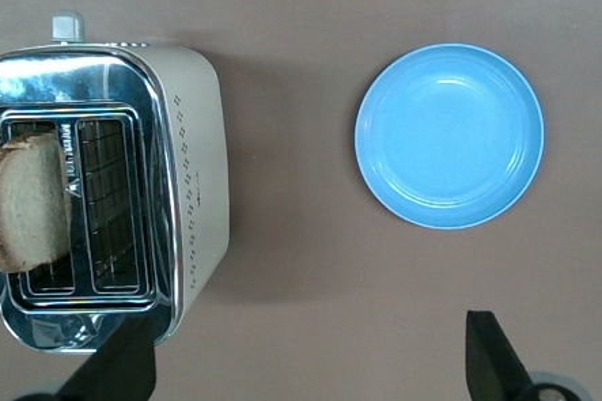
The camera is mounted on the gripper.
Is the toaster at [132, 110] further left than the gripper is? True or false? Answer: true
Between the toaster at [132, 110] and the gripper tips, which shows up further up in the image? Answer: the toaster at [132, 110]
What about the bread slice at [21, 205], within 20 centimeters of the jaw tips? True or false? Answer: false
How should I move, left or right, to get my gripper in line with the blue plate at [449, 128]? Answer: right
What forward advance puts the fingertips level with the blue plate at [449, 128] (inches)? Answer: approx. 16.1 inches
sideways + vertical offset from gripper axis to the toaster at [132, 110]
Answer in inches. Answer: 5.9 inches left, 2.0 inches up
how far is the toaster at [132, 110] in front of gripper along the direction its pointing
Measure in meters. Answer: approx. 0.235 meters
